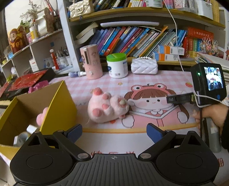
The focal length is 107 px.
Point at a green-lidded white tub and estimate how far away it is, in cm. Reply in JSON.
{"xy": [117, 66], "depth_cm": 44.3}
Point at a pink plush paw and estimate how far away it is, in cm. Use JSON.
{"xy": [106, 107], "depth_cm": 25.7}
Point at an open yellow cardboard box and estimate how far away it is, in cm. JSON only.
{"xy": [57, 105], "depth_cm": 22.0}
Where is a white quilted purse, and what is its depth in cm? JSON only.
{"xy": [144, 66], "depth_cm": 44.8}
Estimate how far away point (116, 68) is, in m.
0.45
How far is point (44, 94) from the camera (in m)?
0.29
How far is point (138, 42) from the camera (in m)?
0.52
